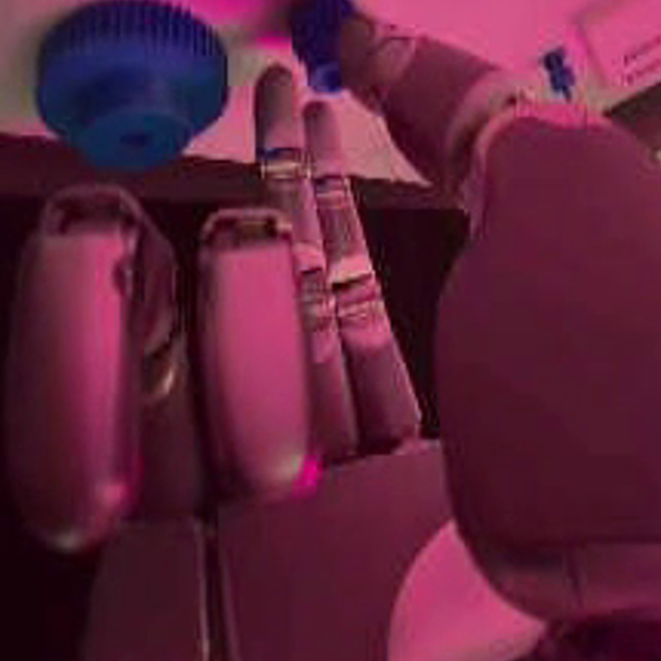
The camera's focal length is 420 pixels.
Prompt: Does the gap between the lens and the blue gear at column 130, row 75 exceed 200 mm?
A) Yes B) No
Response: B

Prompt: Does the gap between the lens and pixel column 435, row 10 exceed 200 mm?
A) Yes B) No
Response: B

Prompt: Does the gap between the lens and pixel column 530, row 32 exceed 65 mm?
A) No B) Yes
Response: B

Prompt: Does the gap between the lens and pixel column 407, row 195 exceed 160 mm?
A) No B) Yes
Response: B

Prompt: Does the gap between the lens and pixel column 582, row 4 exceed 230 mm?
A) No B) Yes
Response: A

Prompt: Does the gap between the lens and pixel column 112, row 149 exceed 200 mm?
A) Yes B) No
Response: B

